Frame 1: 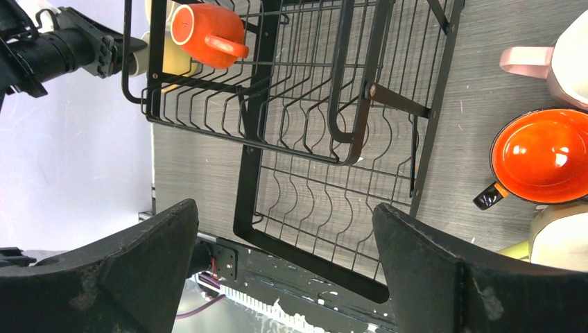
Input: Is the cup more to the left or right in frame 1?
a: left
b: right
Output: b
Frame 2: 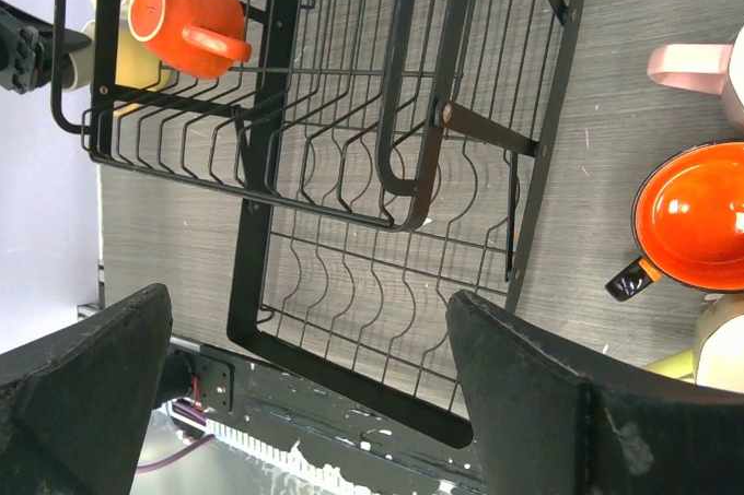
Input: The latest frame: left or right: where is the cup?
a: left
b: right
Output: b
